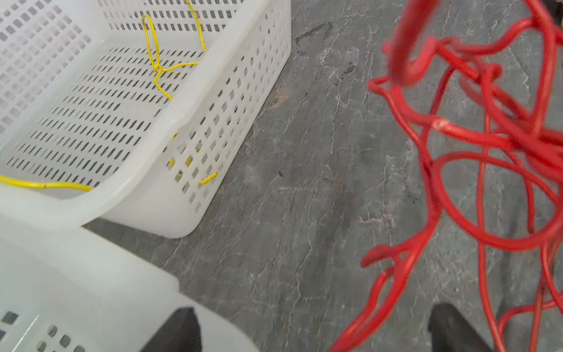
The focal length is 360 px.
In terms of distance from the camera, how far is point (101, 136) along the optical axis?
36.0 centimetres

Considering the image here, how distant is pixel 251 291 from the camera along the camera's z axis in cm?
24.2

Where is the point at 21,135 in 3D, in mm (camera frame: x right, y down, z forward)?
(-277, -43, 406)

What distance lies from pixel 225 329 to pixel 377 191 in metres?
0.150

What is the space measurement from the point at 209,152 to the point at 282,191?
0.201 feet

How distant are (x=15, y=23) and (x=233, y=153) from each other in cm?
30.9

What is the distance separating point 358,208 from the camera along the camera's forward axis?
0.244m

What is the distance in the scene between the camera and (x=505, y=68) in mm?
256

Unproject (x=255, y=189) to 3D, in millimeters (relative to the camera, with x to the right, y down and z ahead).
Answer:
(-18, 8, 280)

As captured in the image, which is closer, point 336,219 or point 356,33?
point 336,219

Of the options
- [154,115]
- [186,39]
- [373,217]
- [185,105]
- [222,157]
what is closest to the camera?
[185,105]

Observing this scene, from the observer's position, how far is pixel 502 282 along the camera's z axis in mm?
195

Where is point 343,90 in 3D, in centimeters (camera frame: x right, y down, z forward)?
(5.4, -6.8, 29.9)

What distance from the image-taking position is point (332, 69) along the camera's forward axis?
0.316 metres

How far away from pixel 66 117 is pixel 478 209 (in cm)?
40.0

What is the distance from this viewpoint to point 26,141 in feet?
1.312

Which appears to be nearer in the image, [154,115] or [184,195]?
[184,195]

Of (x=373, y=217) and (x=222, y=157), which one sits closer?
(x=373, y=217)

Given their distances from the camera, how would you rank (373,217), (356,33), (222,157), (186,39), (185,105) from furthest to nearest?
(186,39) → (356,33) → (222,157) → (373,217) → (185,105)

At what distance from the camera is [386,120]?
26.9 cm

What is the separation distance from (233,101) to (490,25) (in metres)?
0.222

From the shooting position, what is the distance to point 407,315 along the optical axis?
0.204 meters

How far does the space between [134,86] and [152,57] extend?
41 mm
